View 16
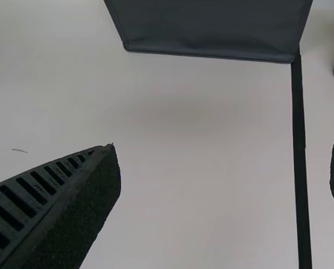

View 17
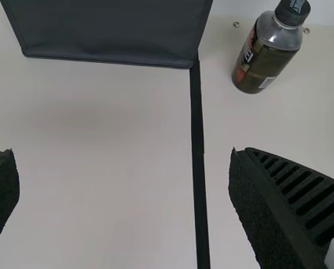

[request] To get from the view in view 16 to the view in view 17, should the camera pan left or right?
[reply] Right
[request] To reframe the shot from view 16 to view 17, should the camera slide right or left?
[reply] Right
